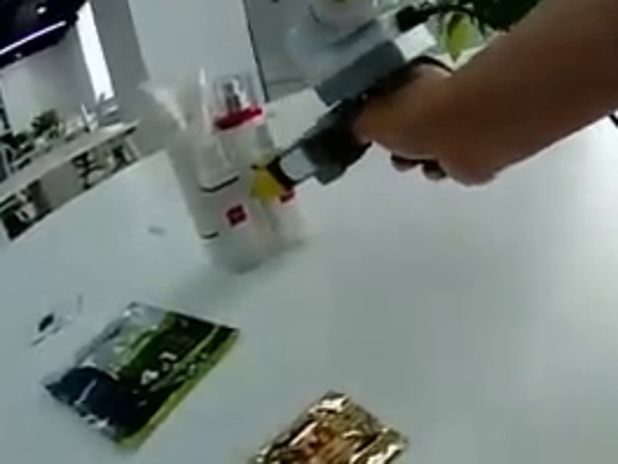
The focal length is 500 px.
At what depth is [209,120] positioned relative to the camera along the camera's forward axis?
425 mm

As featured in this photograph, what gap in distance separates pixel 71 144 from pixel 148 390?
3.056 m

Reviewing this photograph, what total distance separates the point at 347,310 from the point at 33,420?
269mm

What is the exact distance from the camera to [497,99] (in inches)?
9.75

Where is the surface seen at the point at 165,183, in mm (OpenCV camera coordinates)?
(-245, -93, 827)

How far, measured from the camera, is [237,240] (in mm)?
429

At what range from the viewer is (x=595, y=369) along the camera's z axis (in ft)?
0.761

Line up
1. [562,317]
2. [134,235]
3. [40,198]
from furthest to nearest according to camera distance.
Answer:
[40,198] > [134,235] > [562,317]

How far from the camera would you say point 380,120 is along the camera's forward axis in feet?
0.968

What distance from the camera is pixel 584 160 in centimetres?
51.9

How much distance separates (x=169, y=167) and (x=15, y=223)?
3.907 metres

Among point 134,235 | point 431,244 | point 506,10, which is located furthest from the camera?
point 506,10

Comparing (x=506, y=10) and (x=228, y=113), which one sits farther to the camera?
(x=506, y=10)

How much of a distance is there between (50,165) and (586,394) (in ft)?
8.934

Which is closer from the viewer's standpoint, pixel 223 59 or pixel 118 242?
pixel 118 242

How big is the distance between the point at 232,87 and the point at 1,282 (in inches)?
22.13

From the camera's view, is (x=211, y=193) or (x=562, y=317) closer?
(x=562, y=317)

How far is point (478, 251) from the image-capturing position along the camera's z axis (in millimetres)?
371

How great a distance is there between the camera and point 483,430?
0.711 feet

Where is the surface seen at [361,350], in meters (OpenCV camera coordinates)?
(0.032, 0.073, 0.297)

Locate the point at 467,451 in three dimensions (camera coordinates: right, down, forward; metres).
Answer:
(0.074, 0.102, 0.208)

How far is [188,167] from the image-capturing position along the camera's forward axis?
0.414m
